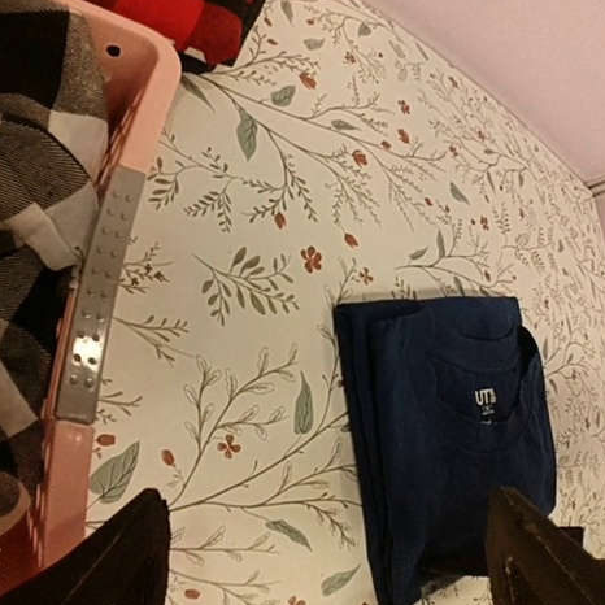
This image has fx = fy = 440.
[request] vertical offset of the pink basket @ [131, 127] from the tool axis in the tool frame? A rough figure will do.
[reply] For the arm to point straight at the pink basket @ [131, 127], its up/down shift in the gripper's own frame is 8 cm up.
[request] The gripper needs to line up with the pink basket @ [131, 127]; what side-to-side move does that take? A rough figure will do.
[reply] I'd say 7 cm left.
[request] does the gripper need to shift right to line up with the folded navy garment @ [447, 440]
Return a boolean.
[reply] True
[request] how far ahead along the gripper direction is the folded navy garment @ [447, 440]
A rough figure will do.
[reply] 15 cm.
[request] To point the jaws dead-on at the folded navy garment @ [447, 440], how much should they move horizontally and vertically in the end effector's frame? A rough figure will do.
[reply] Move the gripper 8 cm right and 13 cm down.
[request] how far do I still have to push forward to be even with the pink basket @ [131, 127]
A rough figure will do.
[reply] Approximately 8 cm.
